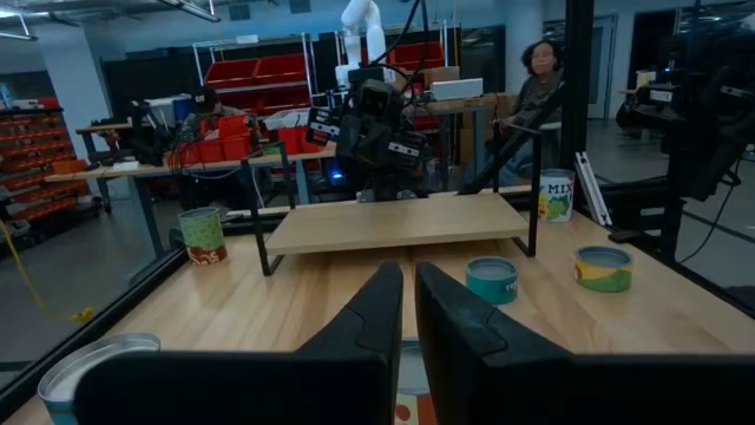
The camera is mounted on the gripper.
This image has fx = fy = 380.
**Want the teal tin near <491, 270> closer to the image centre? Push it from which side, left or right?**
right

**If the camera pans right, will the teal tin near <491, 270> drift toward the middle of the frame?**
yes

